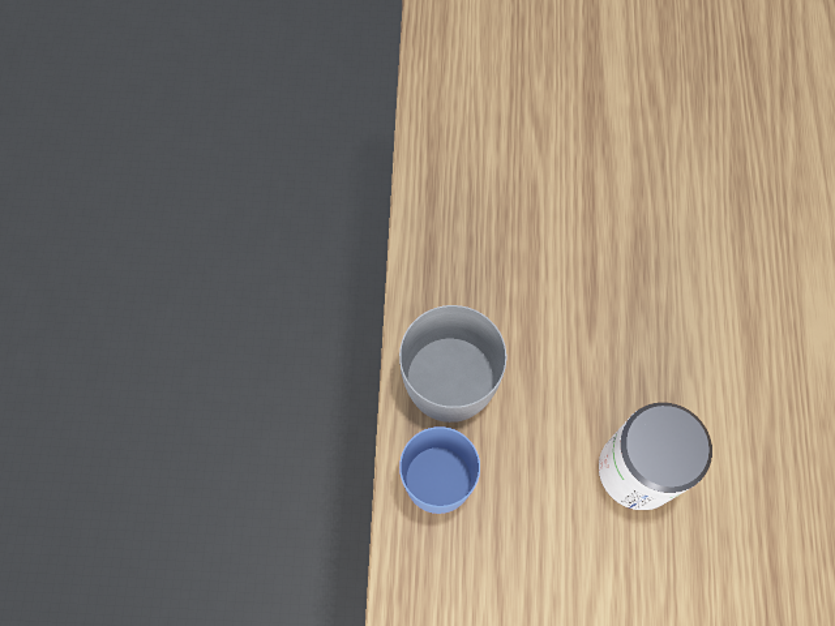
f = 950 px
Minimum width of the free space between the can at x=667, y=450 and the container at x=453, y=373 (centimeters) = 10.7
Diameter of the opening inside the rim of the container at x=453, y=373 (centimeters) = 9.0
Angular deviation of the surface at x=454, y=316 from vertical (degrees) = 2
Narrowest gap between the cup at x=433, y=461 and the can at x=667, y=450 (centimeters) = 11.1
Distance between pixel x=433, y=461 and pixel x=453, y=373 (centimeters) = 8.5
